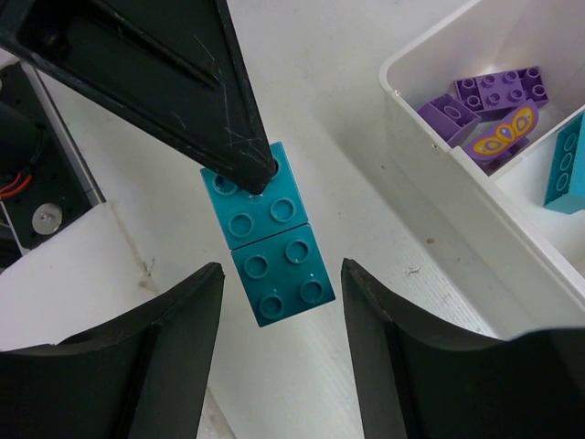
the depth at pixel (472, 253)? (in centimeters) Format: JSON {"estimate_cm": 27.3}
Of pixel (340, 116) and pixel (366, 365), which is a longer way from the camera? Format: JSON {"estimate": "pixel (340, 116)"}
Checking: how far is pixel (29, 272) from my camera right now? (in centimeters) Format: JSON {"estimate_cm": 32.4}
